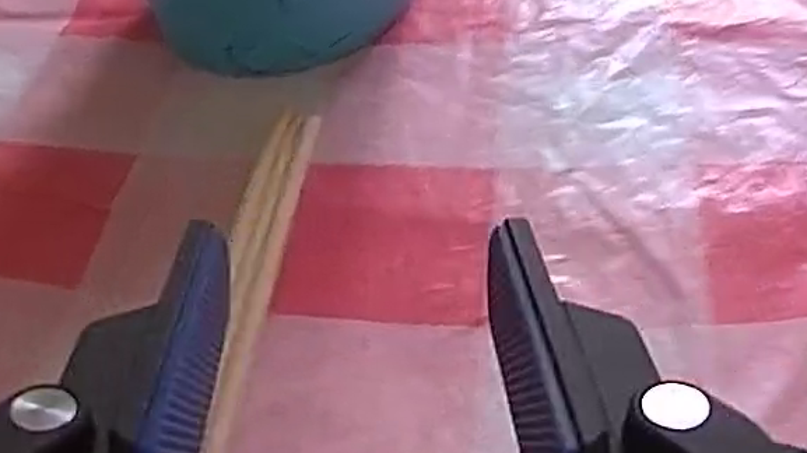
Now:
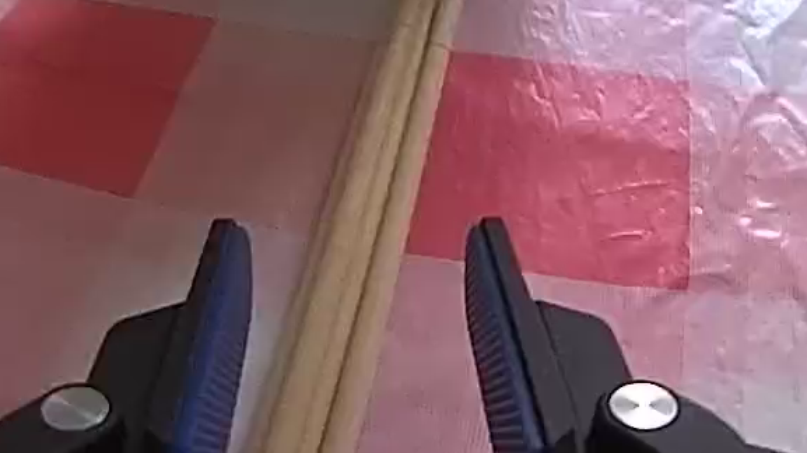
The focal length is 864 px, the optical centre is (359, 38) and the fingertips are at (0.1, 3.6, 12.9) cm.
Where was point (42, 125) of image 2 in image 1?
[10, 239]
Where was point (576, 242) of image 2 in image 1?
[398, 296]
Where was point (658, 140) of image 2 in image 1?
[467, 216]
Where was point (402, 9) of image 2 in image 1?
[272, 134]
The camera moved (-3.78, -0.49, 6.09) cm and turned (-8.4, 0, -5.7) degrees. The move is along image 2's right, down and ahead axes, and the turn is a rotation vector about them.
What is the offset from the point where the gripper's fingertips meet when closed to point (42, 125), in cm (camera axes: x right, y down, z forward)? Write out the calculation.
Match in image 1: (10, 239)
Lens distortion: too large to triangulate
Depth by eye ≈ 18.9 cm
Right of the camera ≈ -7.3 cm
Down from the camera ≈ 2.0 cm
From the fingertips = (right, down, depth) - fingertips = (-7.3, 2.0, 18.9) - (0.1, 3.6, 12.9) = (-7.4, -1.6, 6.0) cm
Between the fingers? no
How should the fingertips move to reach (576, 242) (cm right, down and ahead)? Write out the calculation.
Match in image 1: (398, 296)
Lens distortion: small
Corrected for the turn = (398, 296) rotated by (8.4, 0, 5.7) degrees = (378, 166)
Parallax in x = 378 - 576 = -198 px
Pixels from centre = 378 - 359 = 19 px
Depth = (focal length * move right - pixels from centre * move ahead) / parallax = (864 * (-3.78) - 19 * 6.09) / (-198) = (-3265.92 - 115.71) / (-198) = -3381.63 / (-198) = 17.1 cm
Right of the camera ≈ 4.5 cm
Down from the camera ≈ 4.2 cm
From the fingertips = (right, down, depth) - fingertips = (4.5, 4.2, 17.1) - (0.1, 3.6, 12.9) = (4.4, 0.6, 4.2) cm
Between the fingers? no
